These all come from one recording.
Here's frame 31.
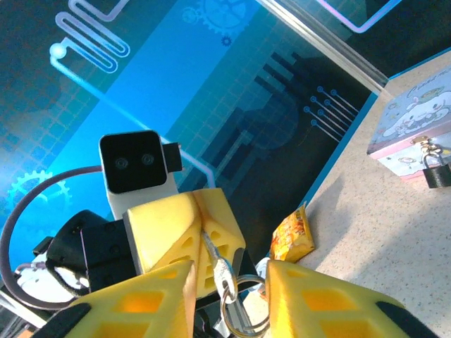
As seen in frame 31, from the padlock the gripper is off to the left.
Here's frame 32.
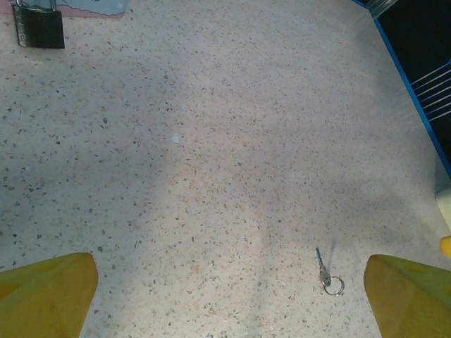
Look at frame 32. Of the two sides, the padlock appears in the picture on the left.
